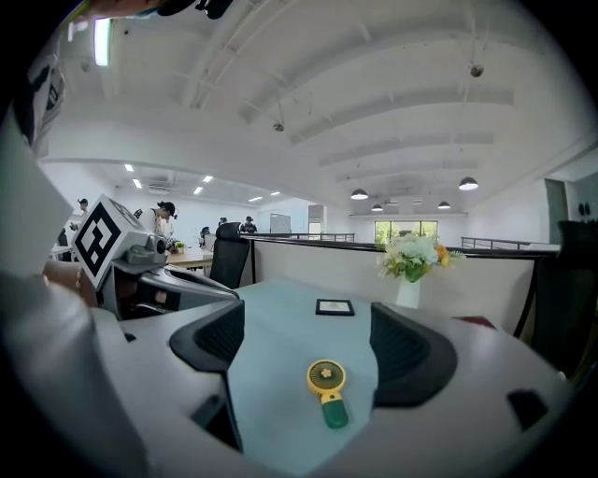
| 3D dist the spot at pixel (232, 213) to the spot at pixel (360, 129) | 530.5 cm. |
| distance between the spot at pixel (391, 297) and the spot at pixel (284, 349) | 50.2 cm. |
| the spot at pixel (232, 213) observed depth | 537.9 cm. |
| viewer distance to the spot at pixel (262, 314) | 49.6 cm. |
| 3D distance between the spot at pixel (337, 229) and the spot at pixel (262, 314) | 548.3 cm. |
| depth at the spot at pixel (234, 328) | 6.8 cm. |
